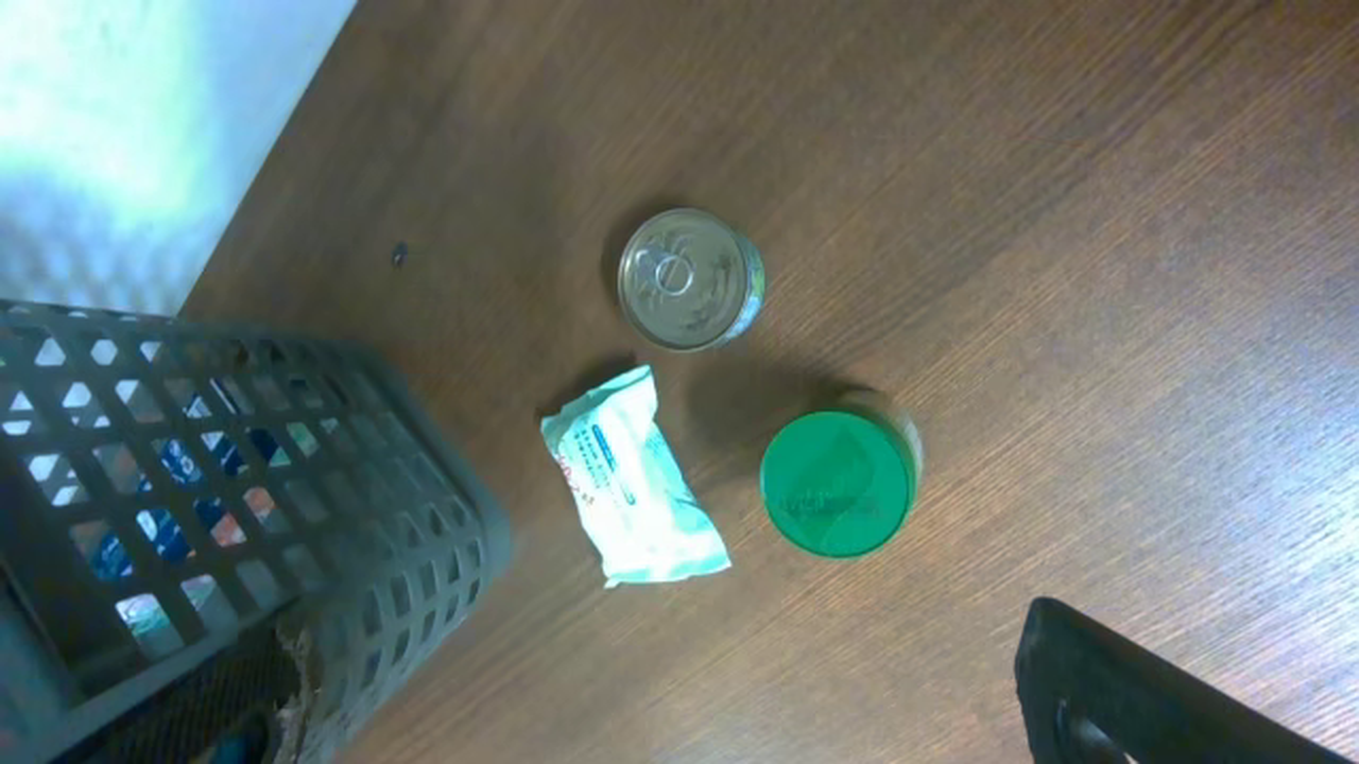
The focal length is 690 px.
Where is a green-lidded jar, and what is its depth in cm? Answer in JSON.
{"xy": [841, 467], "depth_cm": 29.6}
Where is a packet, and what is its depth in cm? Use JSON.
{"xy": [644, 521], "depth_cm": 38.4}
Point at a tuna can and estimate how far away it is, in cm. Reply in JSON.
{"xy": [691, 268], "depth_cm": 36.7}
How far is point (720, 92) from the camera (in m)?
0.383
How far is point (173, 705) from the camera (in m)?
0.067
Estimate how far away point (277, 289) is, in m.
0.533
